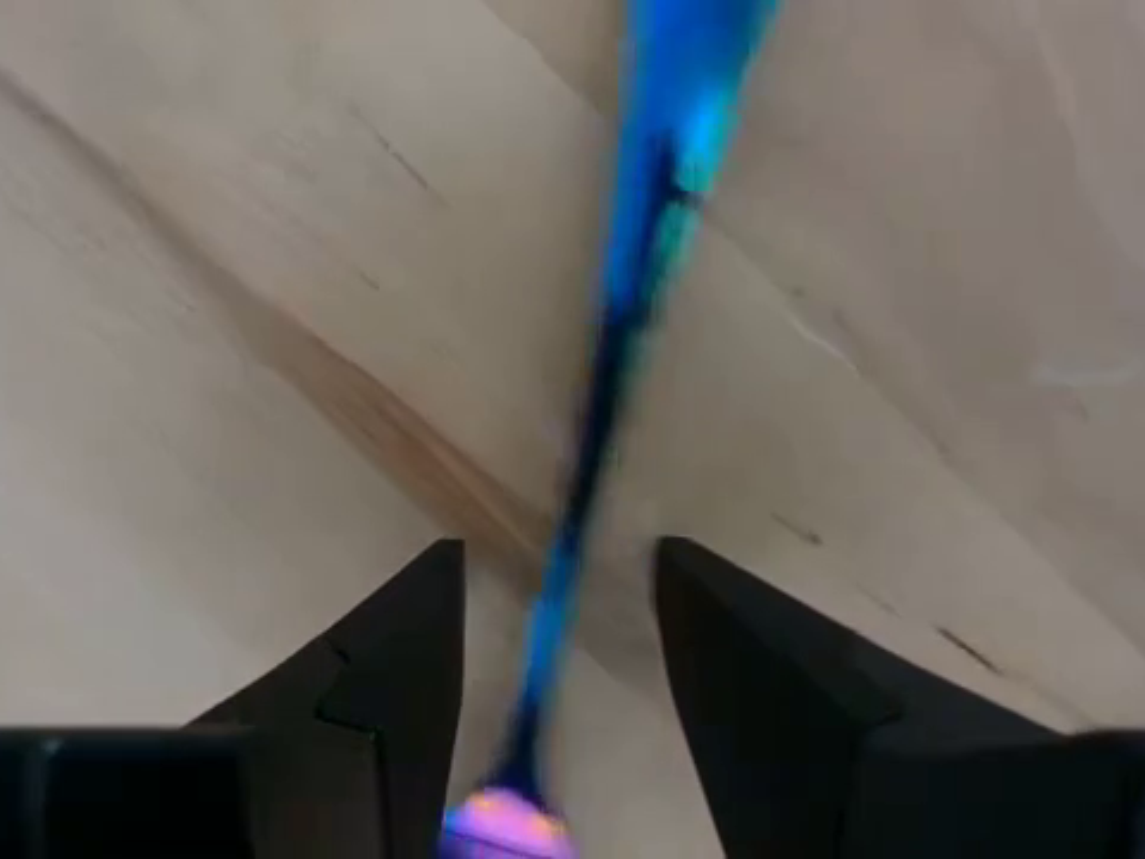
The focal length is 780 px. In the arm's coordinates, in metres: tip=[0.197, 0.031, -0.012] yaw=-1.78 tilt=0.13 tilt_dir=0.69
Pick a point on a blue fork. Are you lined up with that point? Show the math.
Blue fork: at (633, 239)
Spot straight below the gripper: (575, 565)
Error right in the image ≈ 0.006 m
Error up in the image ≈ 0.045 m
Image right, in the arm's axes = (cos(yaw), sin(yaw)) = (cos(-1.78), sin(-1.78)) = (-0.208, -0.978)
Image up, in the arm's axes = (-sin(yaw), cos(yaw)) = (0.978, -0.208)
Move = error right · image right + error up · image up = 0.006 · (-0.208, -0.978) + 0.045 · (0.978, -0.208) = (0.043, -0.015) m
Target = tip + move = (0.197, 0.031) + (0.043, -0.015) = (0.240, 0.016) m
Distance to move = √(0.043² + (-0.015)²) = 0.046 m
Lined up (within 0.02 m)? 0.046 ≥ 0.02, so no
